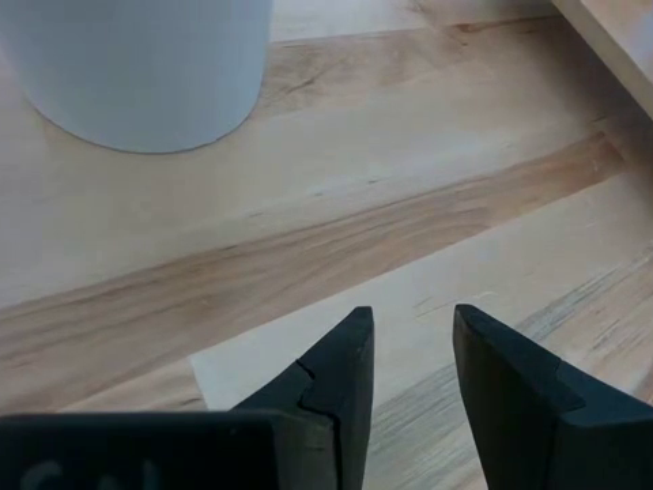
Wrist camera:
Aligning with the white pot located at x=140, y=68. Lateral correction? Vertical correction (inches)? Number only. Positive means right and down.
-3.1, -2.4
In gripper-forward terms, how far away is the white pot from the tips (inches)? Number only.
1.7
